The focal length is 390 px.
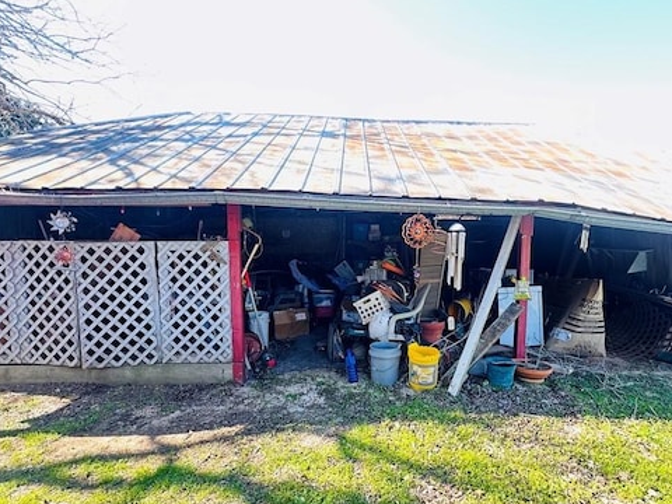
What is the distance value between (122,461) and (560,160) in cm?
652

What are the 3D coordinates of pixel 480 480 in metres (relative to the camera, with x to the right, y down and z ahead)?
(1.04, 1.63, 2.65)

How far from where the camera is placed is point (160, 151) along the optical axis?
17.9 ft

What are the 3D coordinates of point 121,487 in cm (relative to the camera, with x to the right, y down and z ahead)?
(-148, 164, 280)

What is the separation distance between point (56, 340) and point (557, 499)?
5121mm

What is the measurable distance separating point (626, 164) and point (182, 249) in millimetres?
6743

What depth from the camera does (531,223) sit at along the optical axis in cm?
430

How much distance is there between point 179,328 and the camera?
4.52m

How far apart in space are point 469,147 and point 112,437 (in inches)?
235

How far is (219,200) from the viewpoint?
13.2 feet

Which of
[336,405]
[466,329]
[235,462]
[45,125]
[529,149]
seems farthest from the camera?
[45,125]

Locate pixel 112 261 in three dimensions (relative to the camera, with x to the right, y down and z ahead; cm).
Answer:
(-247, 10, 456)

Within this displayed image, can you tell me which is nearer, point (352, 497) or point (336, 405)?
point (352, 497)

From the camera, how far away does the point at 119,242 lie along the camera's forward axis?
4488mm

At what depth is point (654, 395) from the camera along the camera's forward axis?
156 inches

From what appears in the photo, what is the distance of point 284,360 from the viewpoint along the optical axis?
5131mm

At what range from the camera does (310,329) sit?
20.0 feet

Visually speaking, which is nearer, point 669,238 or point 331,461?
point 331,461

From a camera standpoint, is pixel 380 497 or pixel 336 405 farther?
pixel 336 405

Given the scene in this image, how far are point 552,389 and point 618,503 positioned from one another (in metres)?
1.80

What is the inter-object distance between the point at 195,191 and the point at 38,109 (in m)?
8.60

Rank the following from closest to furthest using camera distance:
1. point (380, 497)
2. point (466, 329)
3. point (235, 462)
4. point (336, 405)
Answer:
point (380, 497) < point (235, 462) < point (336, 405) < point (466, 329)

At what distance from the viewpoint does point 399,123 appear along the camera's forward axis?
802cm
